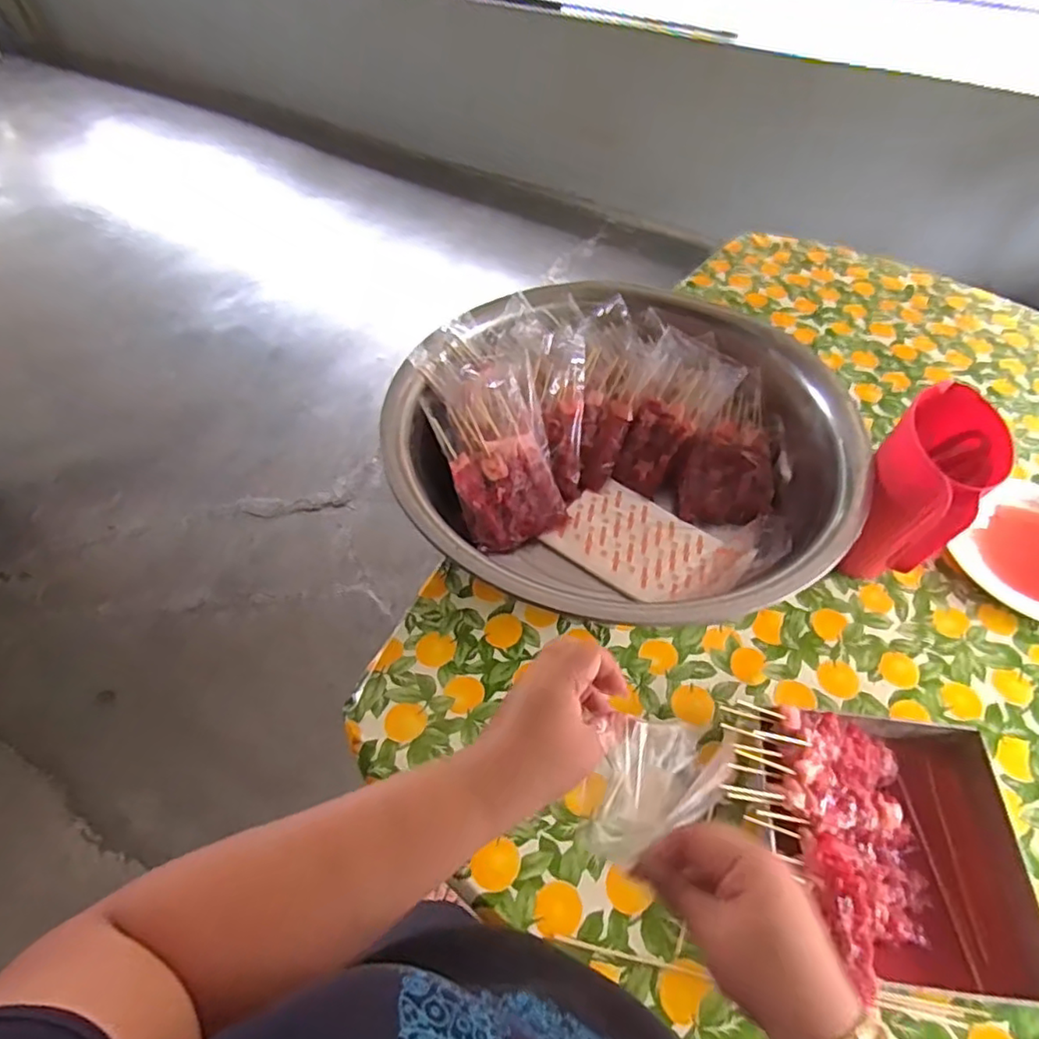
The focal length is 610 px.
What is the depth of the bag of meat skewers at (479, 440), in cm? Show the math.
Edges: (449, 328), (504, 554)
Real size ≈ 32.3 cm
Size in the image = sqrt((504 - 449)^2 + (554 - 328)^2) = 233 px
Depth = focal length * real size / size in the image = 610 * 32.3 / 233 = 84.6 cm
